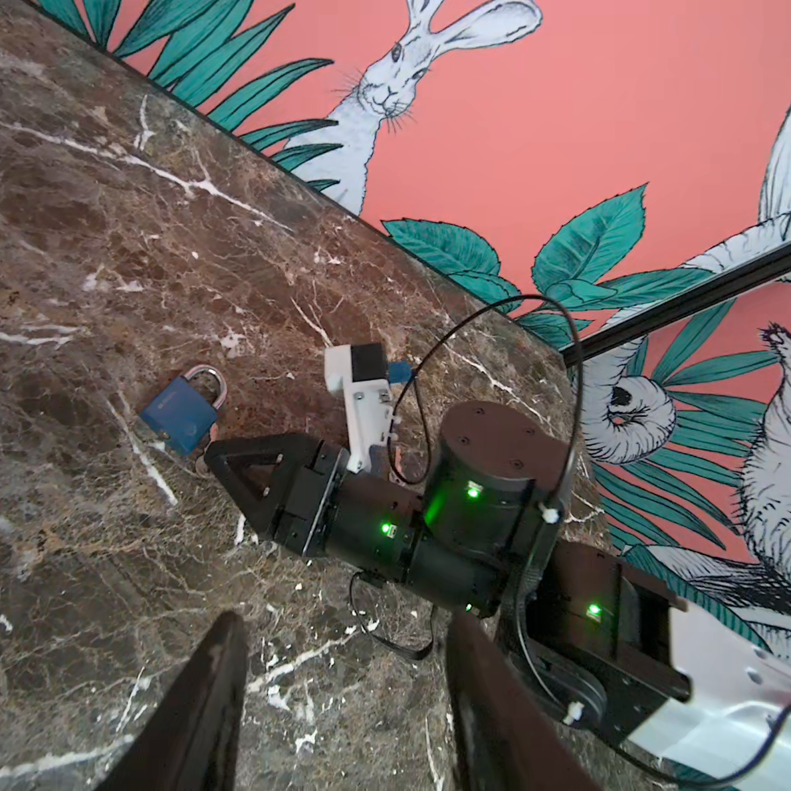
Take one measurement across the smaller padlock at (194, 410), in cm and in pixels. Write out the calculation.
Actual span ≈ 4.3 cm
Edge pixels: (169, 384), (211, 427)
Span in pixels = √((211 − 169)² + (427 − 384)²) = 60 px
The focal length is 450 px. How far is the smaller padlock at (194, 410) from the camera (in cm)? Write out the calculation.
Distance from the camera = focal length × actual span ÷ span in pixels = 450 × 4.3 ÷ 60 = 32.2 cm
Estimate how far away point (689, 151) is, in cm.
58.8
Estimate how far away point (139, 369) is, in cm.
34.2
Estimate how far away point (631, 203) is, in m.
0.657
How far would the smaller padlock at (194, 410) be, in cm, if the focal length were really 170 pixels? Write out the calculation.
Distance from the camera = focal length × actual span ÷ span in pixels = 170 × 4.3 ÷ 60 = 12.2 cm
